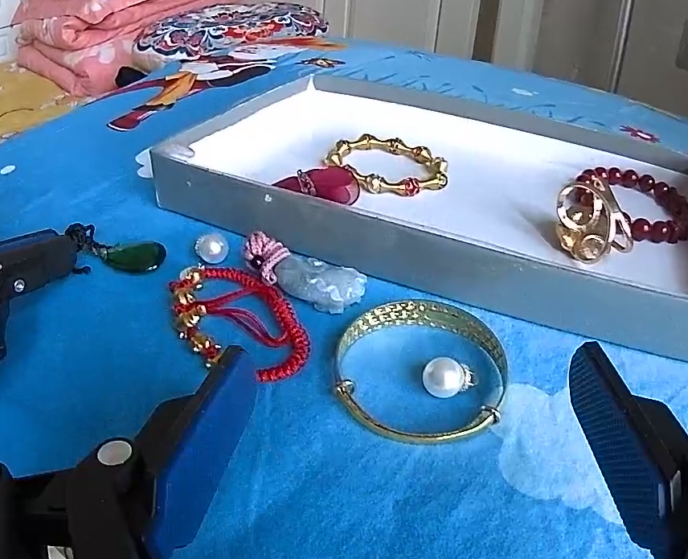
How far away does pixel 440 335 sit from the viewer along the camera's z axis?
0.185 m

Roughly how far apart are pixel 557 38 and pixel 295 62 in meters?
0.564

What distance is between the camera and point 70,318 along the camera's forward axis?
0.187 meters

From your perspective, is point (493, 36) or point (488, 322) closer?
point (488, 322)

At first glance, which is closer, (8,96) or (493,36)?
(493,36)

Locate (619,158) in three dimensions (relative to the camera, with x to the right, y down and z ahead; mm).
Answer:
(180, -77, 283)

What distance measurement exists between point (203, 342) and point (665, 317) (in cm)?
17.2

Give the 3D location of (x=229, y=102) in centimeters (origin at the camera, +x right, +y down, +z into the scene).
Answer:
(-10.1, -14.7, 39.6)

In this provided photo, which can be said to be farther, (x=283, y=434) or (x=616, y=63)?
(x=616, y=63)

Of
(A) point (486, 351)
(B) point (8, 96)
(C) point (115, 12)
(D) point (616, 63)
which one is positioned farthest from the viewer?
(B) point (8, 96)

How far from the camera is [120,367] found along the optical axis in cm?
16.9

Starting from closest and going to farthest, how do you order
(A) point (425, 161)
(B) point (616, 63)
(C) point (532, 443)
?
1. (C) point (532, 443)
2. (A) point (425, 161)
3. (B) point (616, 63)

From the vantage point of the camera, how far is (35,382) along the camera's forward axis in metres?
0.159

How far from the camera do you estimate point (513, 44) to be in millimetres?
775

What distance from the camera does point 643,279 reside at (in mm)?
207

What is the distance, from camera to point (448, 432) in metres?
0.147

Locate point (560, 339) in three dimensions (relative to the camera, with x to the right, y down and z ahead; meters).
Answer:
(0.085, 0.025, 0.182)

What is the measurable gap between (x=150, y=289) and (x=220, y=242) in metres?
0.038

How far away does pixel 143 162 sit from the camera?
0.303 metres

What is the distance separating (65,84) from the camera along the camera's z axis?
1001mm

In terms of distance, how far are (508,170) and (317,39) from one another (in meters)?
0.387

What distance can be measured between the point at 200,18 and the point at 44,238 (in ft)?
2.566

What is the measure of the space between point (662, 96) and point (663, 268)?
68.3cm
